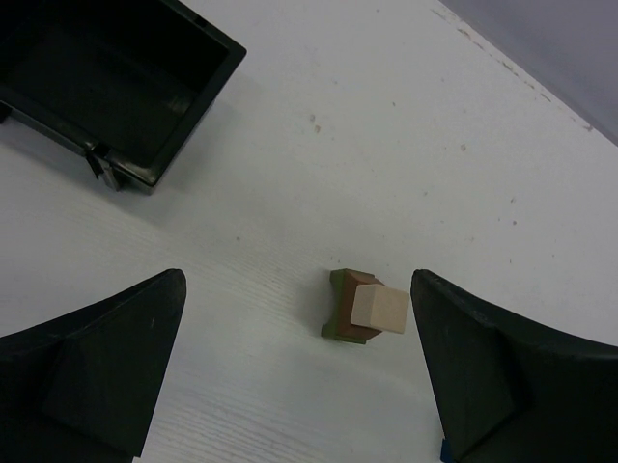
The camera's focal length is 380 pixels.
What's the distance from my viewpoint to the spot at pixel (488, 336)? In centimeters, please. About 8.5 centimeters
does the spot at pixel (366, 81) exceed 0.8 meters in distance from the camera No
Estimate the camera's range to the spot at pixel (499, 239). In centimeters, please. About 42.9 centimeters
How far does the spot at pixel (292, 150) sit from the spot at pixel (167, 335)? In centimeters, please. About 24.5 centimeters
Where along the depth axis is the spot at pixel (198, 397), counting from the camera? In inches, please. About 11.2 inches
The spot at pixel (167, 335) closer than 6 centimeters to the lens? No
